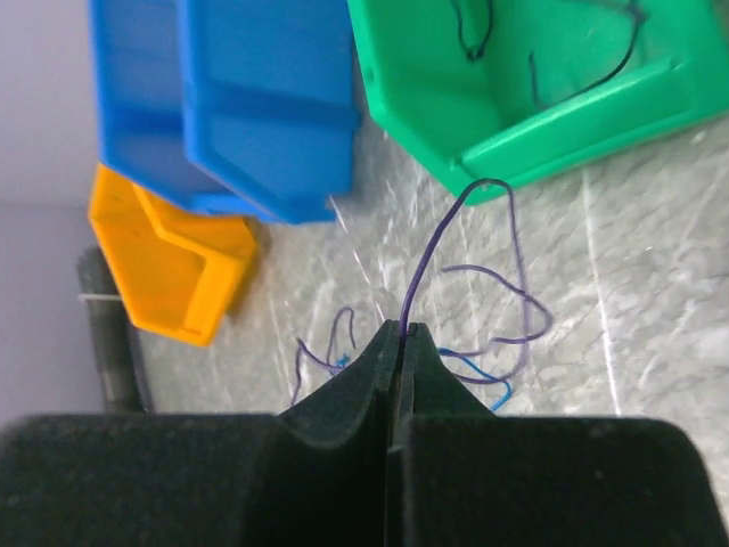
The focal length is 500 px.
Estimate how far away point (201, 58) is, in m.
0.24
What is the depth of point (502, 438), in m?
0.03
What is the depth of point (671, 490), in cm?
3.0
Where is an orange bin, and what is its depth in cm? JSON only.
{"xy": [165, 272], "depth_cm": 48.1}
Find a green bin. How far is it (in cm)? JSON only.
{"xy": [619, 48], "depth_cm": 21.0}
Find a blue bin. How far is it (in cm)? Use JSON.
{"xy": [229, 114], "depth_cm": 25.6}
